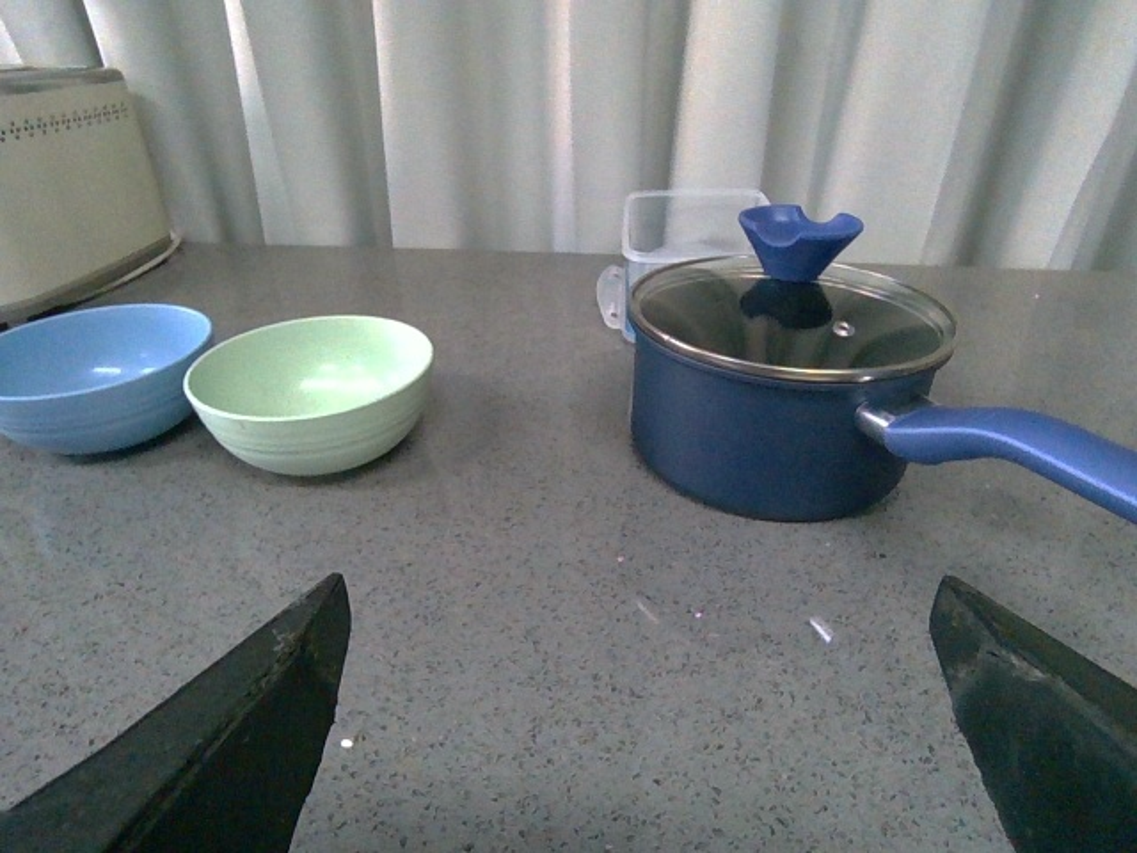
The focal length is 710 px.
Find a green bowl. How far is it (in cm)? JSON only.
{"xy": [313, 395], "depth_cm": 45.6}
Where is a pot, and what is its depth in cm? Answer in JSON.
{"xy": [784, 407], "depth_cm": 32.4}
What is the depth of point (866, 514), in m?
0.369
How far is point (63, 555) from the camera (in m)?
0.342
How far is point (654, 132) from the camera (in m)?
0.710
